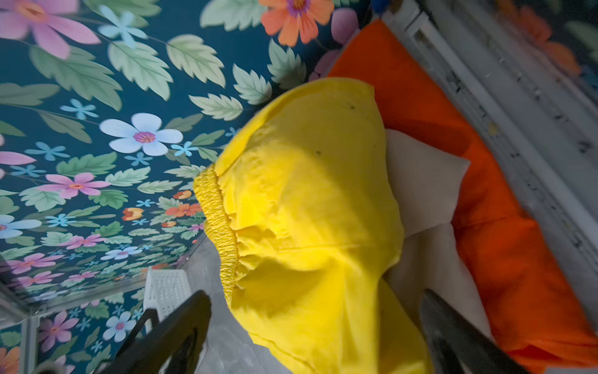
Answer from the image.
(1) Calculate the distance from the spot at (210,192) to the spot at (261,332).
A: 95.4 centimeters
B: 28.8 centimeters
C: 52.4 centimeters
D: 15.8 centimeters
Solution: D
(2) How far into the scene is the spot at (210,192), counting from the camera?
A: 25.8 centimeters
B: 49.6 centimeters
C: 13.4 centimeters
D: 7.0 centimeters
Solution: A
(3) Guess how far the spot at (407,77) is from the lens.
A: 20.0 centimeters
B: 10.8 centimeters
Solution: A
(4) Estimate, in the real 3D scene, the distance from the spot at (69,242) to the spot at (422,249).
A: 33.4 centimeters
B: 68.3 centimeters
C: 47.8 centimeters
Solution: B
